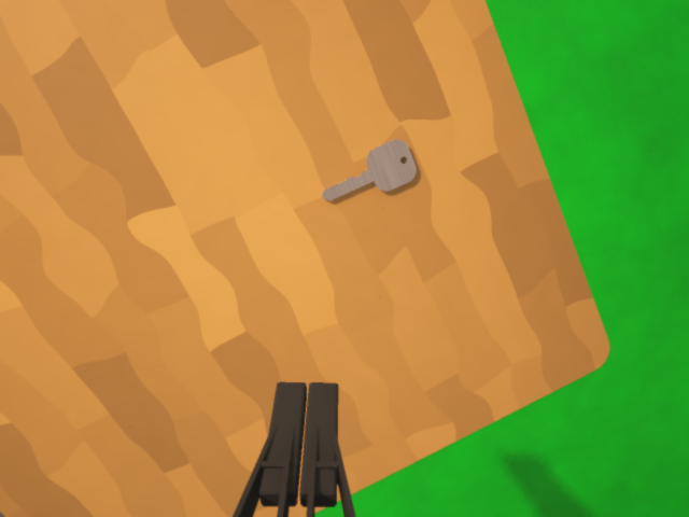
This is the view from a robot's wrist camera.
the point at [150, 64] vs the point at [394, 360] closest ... the point at [150, 64]
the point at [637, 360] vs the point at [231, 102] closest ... the point at [231, 102]
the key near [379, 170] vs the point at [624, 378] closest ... the key near [379, 170]
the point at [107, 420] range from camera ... 25.7 cm
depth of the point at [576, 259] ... 26.3 cm
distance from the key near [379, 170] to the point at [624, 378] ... 23.2 cm
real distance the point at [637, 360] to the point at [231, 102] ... 31.9 cm
